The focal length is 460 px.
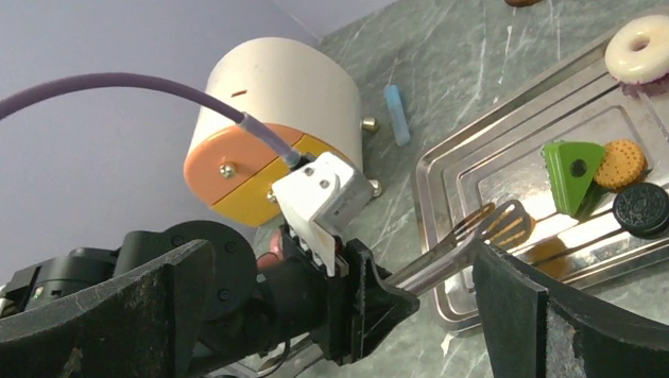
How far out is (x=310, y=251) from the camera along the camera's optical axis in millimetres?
325

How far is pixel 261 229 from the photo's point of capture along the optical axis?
3.006 feet

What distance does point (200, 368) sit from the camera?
11.28 inches

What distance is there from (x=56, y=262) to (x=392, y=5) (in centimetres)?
76.3

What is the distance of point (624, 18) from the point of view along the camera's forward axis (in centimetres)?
49.0

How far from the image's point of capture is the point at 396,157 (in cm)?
69.0

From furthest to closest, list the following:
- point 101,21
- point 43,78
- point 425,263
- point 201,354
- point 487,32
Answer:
point 101,21 → point 43,78 → point 487,32 → point 425,263 → point 201,354

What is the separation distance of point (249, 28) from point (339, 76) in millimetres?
389

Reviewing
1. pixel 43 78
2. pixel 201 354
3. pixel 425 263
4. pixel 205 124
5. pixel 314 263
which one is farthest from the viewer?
pixel 43 78

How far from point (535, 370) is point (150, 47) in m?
0.89

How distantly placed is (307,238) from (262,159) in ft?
1.02

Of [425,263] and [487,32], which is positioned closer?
[425,263]

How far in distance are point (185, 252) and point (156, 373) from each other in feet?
0.11

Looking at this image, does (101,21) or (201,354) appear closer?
(201,354)

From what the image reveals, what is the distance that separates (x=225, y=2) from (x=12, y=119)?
0.45 m

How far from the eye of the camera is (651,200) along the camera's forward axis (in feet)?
1.26

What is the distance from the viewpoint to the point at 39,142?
735 millimetres

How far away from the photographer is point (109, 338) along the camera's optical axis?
9.1 centimetres

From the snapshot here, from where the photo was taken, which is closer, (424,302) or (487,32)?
(424,302)

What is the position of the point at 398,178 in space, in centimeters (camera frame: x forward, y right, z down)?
(66.8, 9.4, -1.5)

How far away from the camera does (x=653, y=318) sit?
1.184ft

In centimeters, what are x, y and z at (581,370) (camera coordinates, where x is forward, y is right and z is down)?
(7.5, 4.2, 3.1)

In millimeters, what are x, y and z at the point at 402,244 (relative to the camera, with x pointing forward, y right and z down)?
(610, 92, 74)
